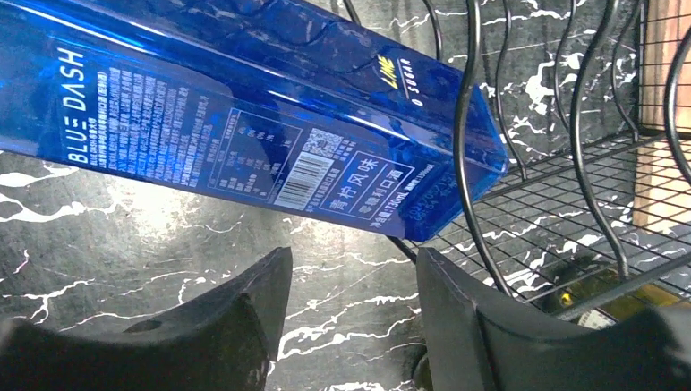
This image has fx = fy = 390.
[request] Find the distance between the spot at x=191, y=373 and the spot at x=14, y=168. Give it in cm. Reply in plain English.
[reply] The distance of the spot at x=191, y=373 from the spot at x=14, y=168 is about 18.1 cm.
[request] Of the spot at x=182, y=132 and the spot at x=507, y=352, is the latter farther from the camera? (Y/N)
[reply] N
[request] Please tell me the depth of the spot at x=191, y=373 as seen from the camera. Give it in cm. Reply in plain English.
[reply] In camera coordinates, the spot at x=191, y=373 has a depth of 6.1 cm.
[request] In this picture, how far from the camera is the spot at x=349, y=359? Give it in cm. Reply in plain English.
[reply] The z-distance from the camera to the spot at x=349, y=359 is 25.4 cm.
